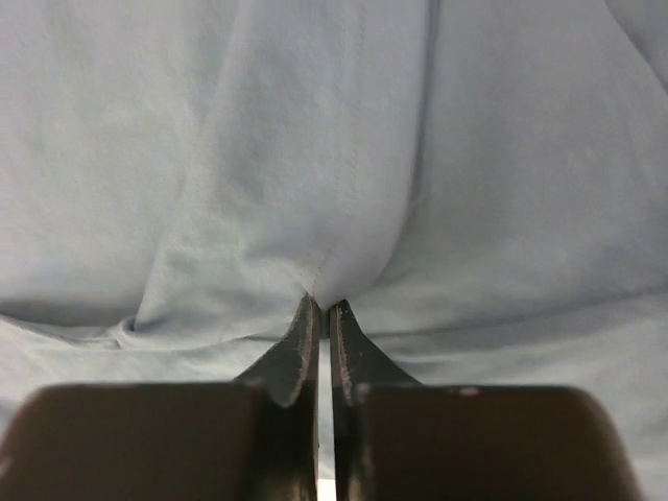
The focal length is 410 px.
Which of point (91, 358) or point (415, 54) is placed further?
point (91, 358)

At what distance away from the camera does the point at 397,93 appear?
129mm

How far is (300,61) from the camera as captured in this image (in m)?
0.135

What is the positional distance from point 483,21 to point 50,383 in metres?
0.299

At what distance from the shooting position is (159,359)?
21.2 cm

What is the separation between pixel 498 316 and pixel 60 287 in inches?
8.54

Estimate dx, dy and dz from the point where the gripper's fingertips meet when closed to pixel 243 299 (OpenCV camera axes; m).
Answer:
(-0.036, 0.000, 0.028)

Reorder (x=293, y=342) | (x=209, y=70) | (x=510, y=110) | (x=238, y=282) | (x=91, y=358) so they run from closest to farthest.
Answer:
(x=293, y=342) → (x=510, y=110) → (x=209, y=70) → (x=238, y=282) → (x=91, y=358)

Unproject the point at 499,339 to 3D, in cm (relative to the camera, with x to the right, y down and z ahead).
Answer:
(6.1, 3.2, 14.9)

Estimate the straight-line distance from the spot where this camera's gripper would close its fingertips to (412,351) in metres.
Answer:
0.041

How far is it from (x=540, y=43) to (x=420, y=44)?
0.033 metres

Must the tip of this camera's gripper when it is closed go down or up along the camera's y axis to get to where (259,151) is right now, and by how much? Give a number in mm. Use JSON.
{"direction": "up", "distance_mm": 57}

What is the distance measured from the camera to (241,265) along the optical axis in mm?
171

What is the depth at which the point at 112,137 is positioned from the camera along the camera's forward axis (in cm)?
17.0

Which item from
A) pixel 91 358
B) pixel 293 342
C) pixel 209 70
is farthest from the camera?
pixel 91 358

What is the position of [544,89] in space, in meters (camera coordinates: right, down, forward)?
(0.061, -0.047, 0.117)

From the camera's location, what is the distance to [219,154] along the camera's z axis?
0.507 ft

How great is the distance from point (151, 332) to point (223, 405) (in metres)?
0.191

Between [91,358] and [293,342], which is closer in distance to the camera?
[293,342]

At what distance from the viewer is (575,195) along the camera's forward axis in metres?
0.124

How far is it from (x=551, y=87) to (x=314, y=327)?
0.316 ft

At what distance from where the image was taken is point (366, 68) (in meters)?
0.130

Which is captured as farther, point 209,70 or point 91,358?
point 91,358

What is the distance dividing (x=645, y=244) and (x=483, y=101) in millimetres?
66

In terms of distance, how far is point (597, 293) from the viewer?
0.438 feet

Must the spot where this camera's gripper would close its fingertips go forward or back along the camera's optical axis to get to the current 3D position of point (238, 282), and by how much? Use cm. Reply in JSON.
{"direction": "forward", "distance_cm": 2.6}

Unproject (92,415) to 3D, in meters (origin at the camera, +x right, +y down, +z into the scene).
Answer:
(-0.019, 0.013, 0.032)
